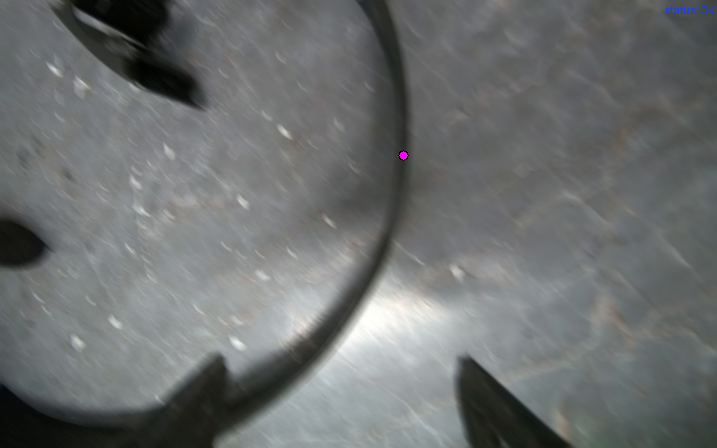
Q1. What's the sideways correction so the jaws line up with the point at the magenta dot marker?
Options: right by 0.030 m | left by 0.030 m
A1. right by 0.030 m

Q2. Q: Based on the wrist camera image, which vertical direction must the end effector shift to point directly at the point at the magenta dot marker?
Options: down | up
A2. up

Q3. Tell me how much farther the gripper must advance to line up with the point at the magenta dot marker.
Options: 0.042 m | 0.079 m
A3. 0.079 m

